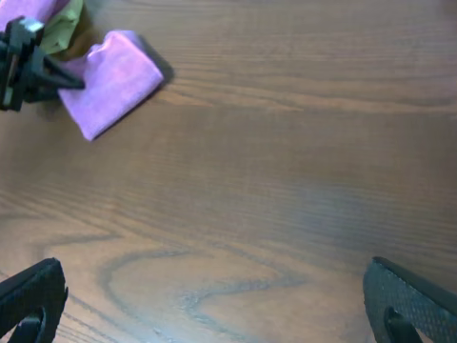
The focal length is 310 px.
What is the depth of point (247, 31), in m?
0.432
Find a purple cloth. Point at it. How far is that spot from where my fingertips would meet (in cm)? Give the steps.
Where the fingertips would meet: at (208, 283), depth ≈ 9.5 cm
Purple cloth: at (122, 76), depth ≈ 41.2 cm
Ahead = object depth - fingertip depth = 41.2 - 9.5 = 31.7 cm
Right of the fingertips ≈ -11.6 cm
Down from the fingertips ≈ -16.0 cm
Total distance = sqrt(ahead^2 + right^2 + down^2) = sqrt(31.7^2 + (-11.6)^2 + (-16.0)^2) = 37.4 cm
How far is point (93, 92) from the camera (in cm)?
42.0
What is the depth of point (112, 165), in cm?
38.1
